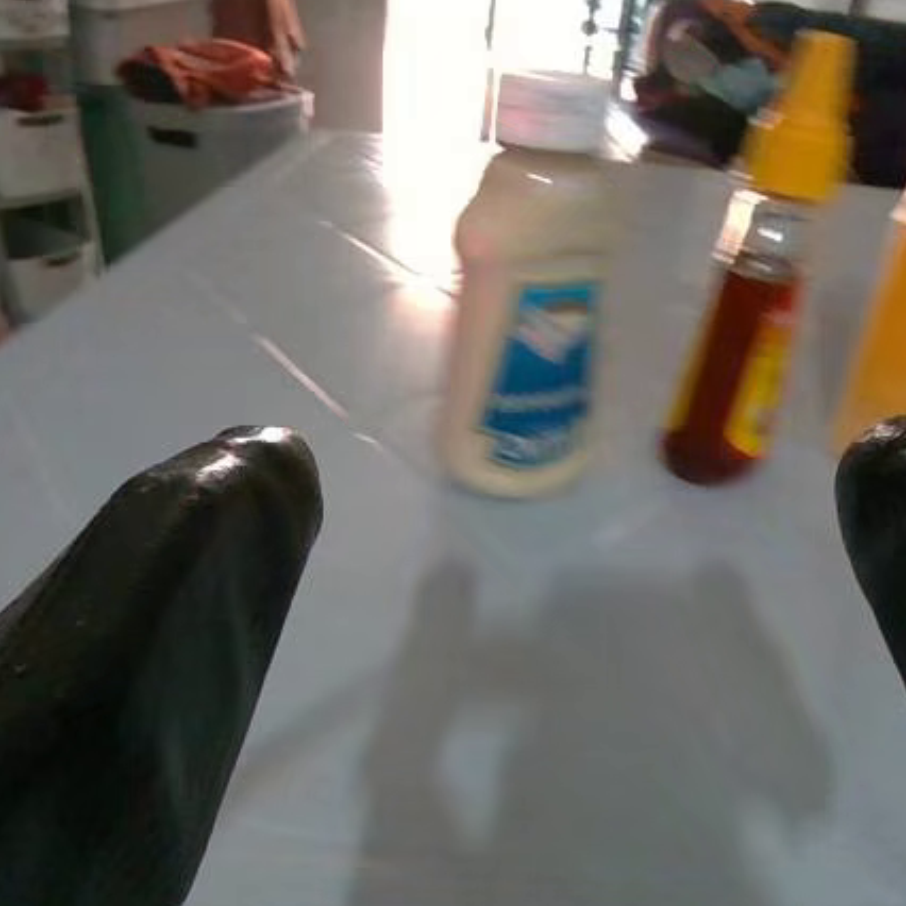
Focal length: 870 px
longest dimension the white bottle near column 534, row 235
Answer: It's 5.3 inches long.
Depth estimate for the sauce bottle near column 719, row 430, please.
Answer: Looks like 12.4 inches.
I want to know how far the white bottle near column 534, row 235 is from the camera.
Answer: Roughly 10.1 inches from the viewpoint.
